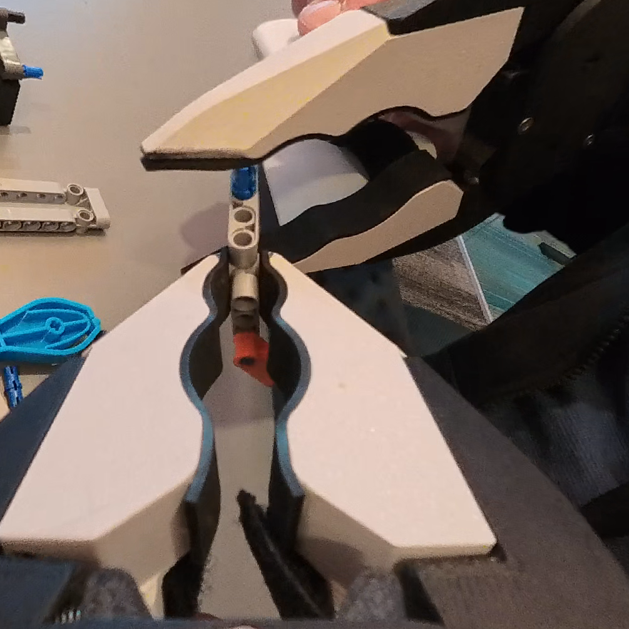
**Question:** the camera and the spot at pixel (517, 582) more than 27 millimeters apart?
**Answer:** yes

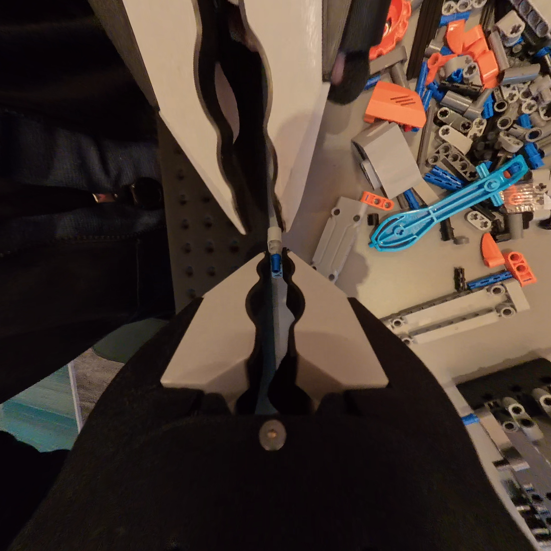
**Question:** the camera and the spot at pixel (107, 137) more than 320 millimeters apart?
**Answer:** no

